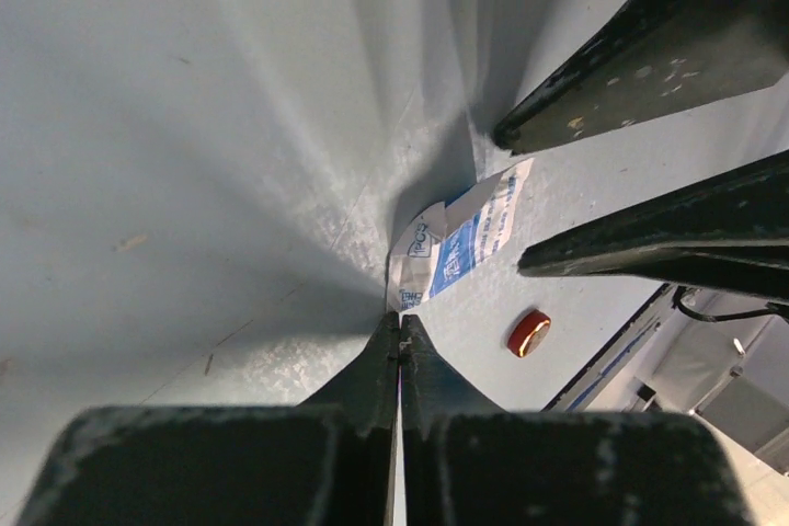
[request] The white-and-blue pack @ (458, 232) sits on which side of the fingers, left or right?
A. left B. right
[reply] B
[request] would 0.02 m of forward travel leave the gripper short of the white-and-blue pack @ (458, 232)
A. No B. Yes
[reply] A
